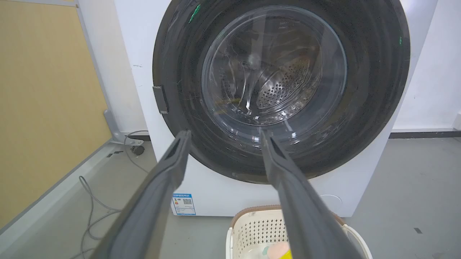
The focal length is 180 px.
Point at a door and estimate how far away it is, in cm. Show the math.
Pixel: (367, 90)
Edges: (154, 91), (402, 91)
Span in pixels = 402 − 154 = 248 px
True span ≈ 48.4 cm
Depth = focal length × true span / span in pixels = 180 × 48.4 / 248 = 35.1 cm
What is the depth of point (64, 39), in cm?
72.2
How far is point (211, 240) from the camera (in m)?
0.56
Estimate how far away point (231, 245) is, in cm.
40.4
